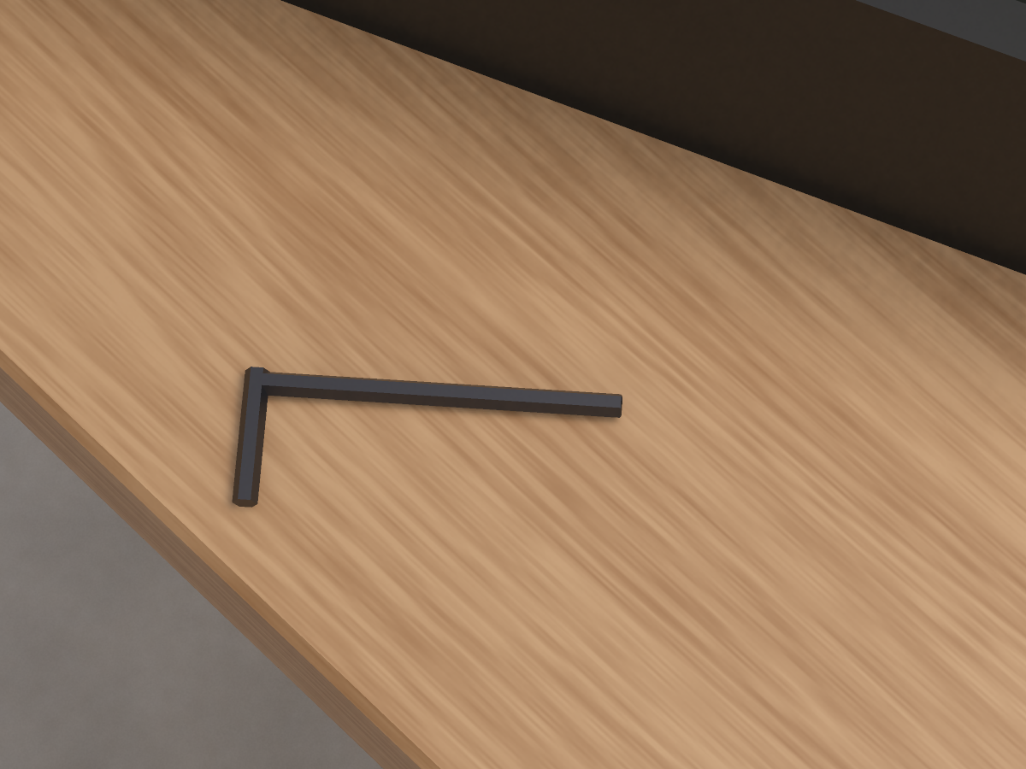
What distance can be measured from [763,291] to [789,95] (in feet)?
0.137

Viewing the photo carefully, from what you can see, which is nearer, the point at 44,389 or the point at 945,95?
the point at 945,95

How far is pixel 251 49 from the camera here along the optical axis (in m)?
0.606

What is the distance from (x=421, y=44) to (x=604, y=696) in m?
0.130

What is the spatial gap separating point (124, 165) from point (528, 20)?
0.266 ft

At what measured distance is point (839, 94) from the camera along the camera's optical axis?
55.8 centimetres

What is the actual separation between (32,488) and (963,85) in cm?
80.1

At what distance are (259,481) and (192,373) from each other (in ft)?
0.082

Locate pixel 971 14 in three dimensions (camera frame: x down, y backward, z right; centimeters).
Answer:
(-6.1, -52.7, 7.5)

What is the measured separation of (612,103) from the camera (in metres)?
0.595

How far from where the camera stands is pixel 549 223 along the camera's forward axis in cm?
59.4

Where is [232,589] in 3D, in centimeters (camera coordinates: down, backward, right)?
(3.6, -57.0, -5.0)

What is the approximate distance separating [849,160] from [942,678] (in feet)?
0.309

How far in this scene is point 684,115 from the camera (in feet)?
1.930

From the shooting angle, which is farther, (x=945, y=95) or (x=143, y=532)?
(x=143, y=532)

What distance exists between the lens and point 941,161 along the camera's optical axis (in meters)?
0.566

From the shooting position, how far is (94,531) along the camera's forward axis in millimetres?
1282

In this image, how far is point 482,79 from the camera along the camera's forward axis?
0.605 meters

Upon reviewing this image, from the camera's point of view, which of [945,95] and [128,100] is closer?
[945,95]

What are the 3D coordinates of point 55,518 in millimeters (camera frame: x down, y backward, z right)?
(53, -1284, -183)

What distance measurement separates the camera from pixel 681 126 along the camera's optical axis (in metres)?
0.593
